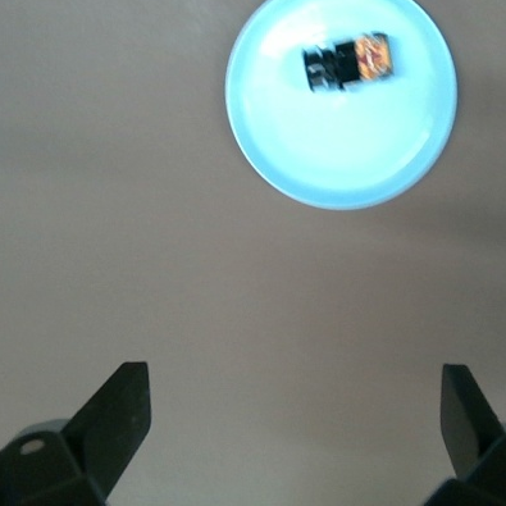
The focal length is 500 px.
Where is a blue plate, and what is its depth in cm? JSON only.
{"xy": [336, 150], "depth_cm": 42.8}
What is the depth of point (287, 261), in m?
0.46
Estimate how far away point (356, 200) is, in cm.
42.9
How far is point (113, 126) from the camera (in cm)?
44.0
